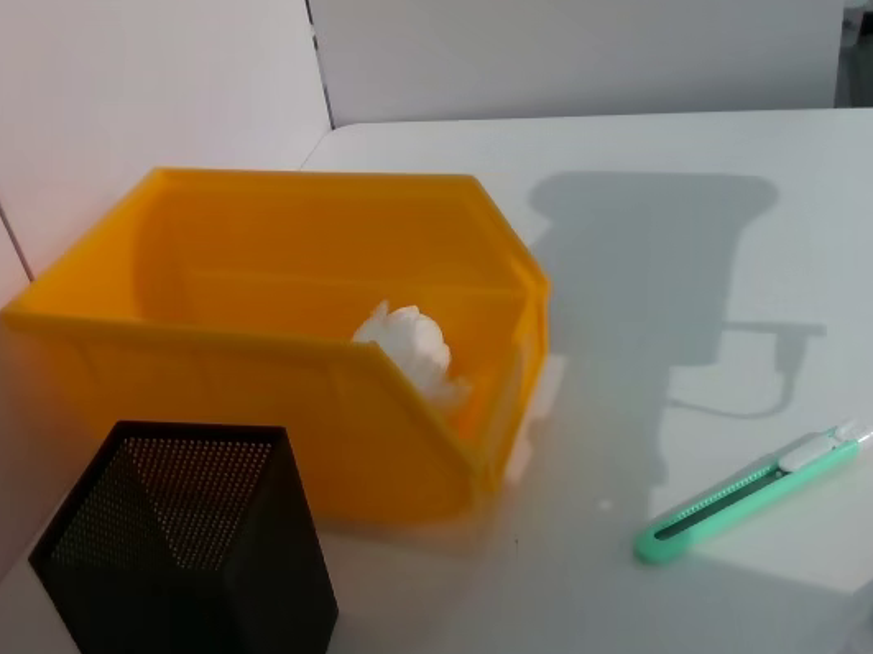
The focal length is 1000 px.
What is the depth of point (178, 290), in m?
0.550
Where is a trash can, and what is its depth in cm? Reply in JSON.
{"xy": [207, 362], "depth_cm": 42.1}
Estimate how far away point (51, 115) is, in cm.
49.8
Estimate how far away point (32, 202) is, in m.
0.486
